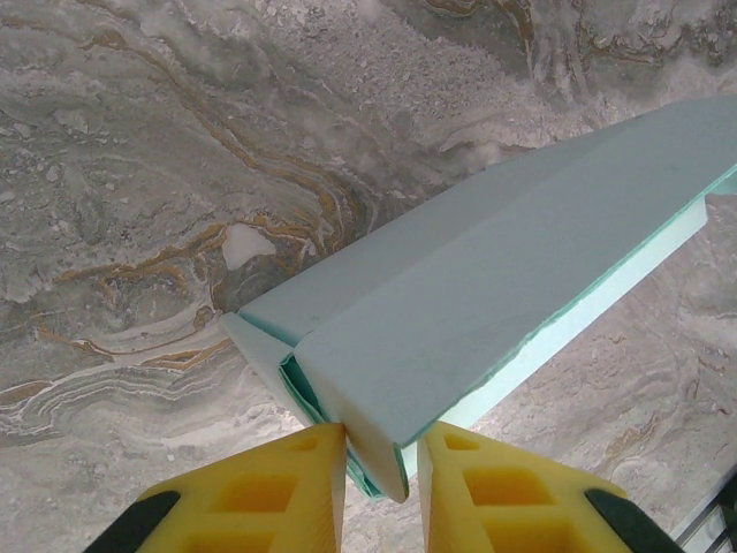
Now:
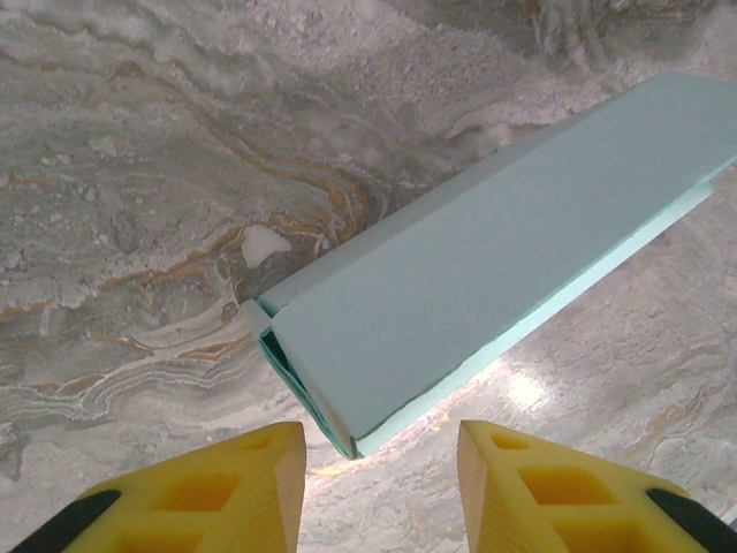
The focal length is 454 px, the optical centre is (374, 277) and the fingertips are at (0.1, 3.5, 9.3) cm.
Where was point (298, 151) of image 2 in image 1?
[290, 149]
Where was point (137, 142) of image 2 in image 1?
[113, 120]
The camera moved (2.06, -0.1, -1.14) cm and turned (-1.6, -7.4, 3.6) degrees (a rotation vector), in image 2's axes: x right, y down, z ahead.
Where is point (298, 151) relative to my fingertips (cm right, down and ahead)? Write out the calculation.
Match in image 1: (290, 149)
Lens distortion: small
Without the rotation = (290, 149) rotated by (1.6, 7.4, -3.6) degrees = (341, 141)
Shift in x = 341 - 298 = 43 px
Pixels from centre = 341 - 374 = -33 px
Depth = (focal length * move right - pixels from centre * move ahead) / shift = (454 * 2.06 - (-33) * (-1.14)) / 43 = (935.24 - 37.62) / 43 = 897.62 / 43 = 20.9 cm
Right of the camera = (x - centre x) * depth / focal length = (298 - 374) * 20.9 / 454 = -3.5 cm
Down from the camera = (y - centre y) * depth / focal length = (151 - 277) * 20.9 / 454 = -5.8 cm
From the fingertips = (right, down, depth) - fingertips = (-3.5, -5.8, 20.9) - (0.1, 3.5, 9.3) = (-3.6, -9.3, 11.6) cm
Between the fingers? no
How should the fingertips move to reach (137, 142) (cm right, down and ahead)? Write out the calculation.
Match in image 1: (113, 120)
Lens distortion: small
Without the rotation = (113, 120) rotated by (1.6, 7.4, -3.6) degrees = (175, 130)
Shift in x = 175 - 137 = 38 px
Pixels from centre = 175 - 374 = -199 px
Depth = (focal length * move right - pixels from centre * move ahead) / shift = (454 * 2.06 - (-199) * (-1.14)) / 38 = (935.24 - 226.86) / 38 = 708.38 / 38 = 18.6 cm
Right of the camera = (x - centre x) * depth / focal length = (137 - 374) * 18.6 / 454 = -9.7 cm
Down from the camera = (y - centre y) * depth / focal length = (142 - 277) * 18.6 / 454 = -5.5 cm
From the fingertips = (right, down, depth) - fingertips = (-9.7, -5.5, 18.6) - (0.1, 3.5, 9.3) = (-9.8, -9.0, 9.3) cm
Between the fingers? no
